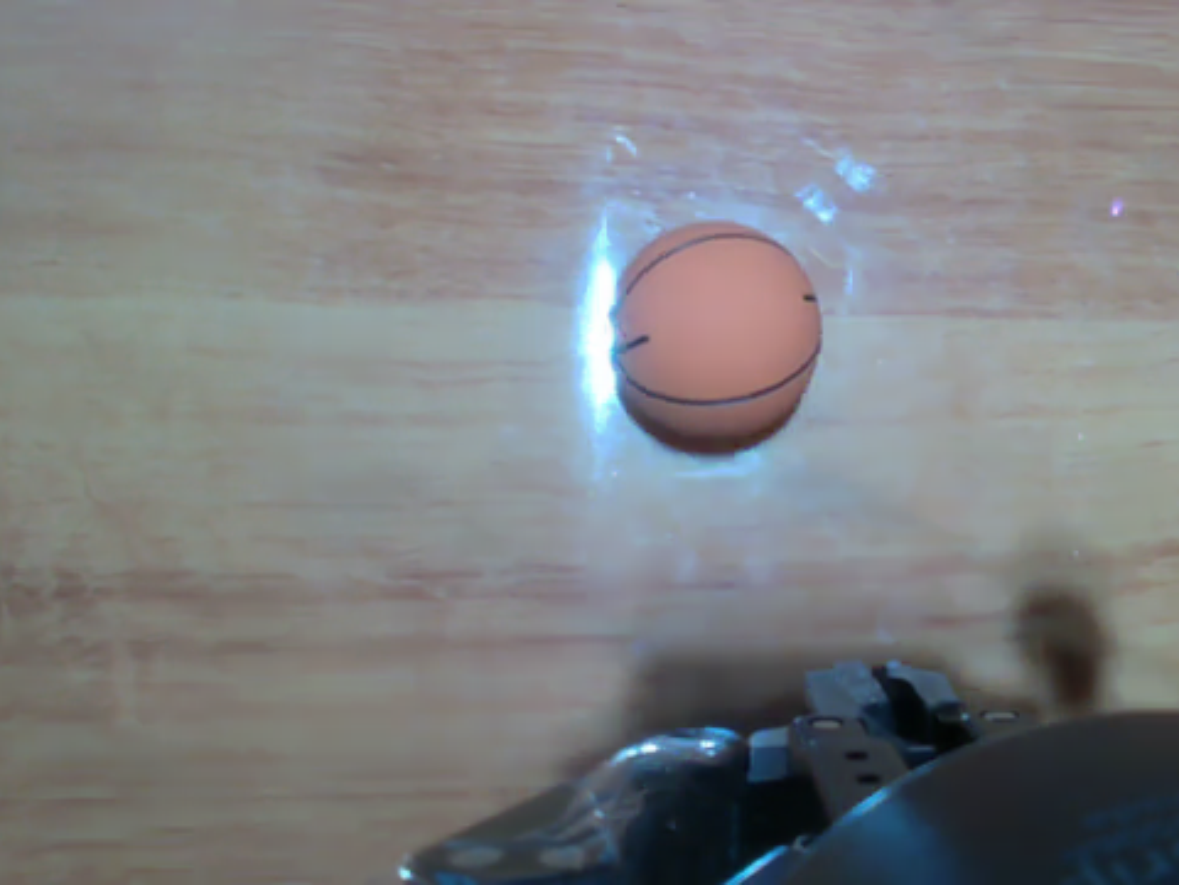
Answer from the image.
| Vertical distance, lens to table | 33 cm |
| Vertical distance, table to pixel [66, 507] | 0 cm |
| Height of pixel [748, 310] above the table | 5 cm |
